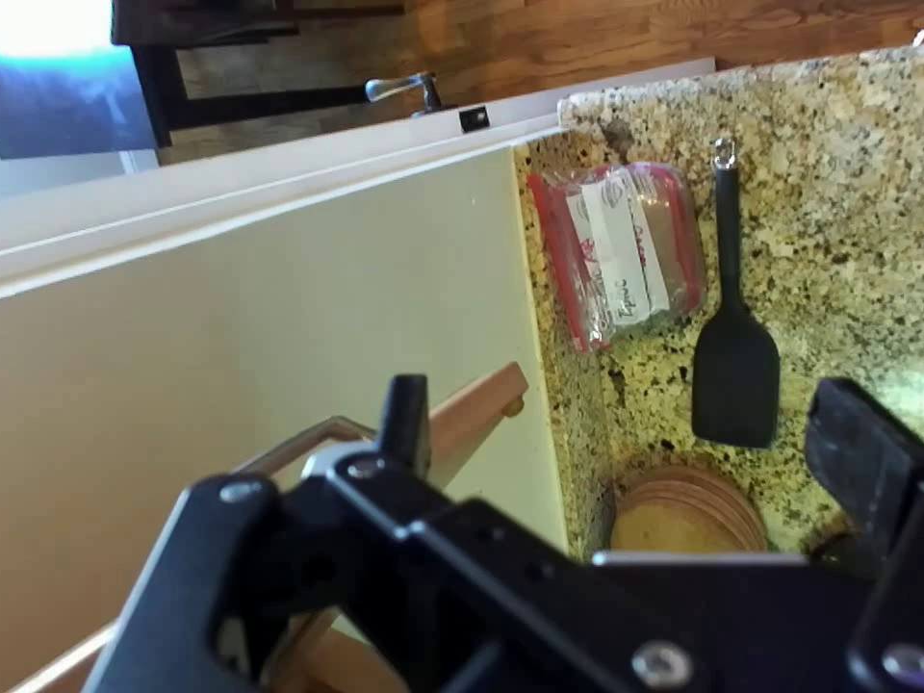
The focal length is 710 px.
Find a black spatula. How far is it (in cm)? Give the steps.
Position in the image: (736, 364)
Edge pixels: (735, 160), (735, 445)
Size in pixels = 445 - 160 = 285 px
Real size ≈ 31.5 cm
Distance = focal length * real size / size in pixels = 710 * 31.5 / 285 = 78.5 cm
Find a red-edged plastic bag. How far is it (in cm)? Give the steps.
Position in the image: (616, 215)
Edge pixels: (603, 166), (644, 321)
Size in pixels = sqrt((644 - 603)^2 + (321 - 166)^2) = 160 px
Real size ≈ 17.1 cm
Distance = focal length * real size / size in pixels = 710 * 17.1 / 160 = 75.9 cm
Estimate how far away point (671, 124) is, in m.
0.739
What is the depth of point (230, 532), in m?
0.098
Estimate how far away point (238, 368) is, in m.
0.498
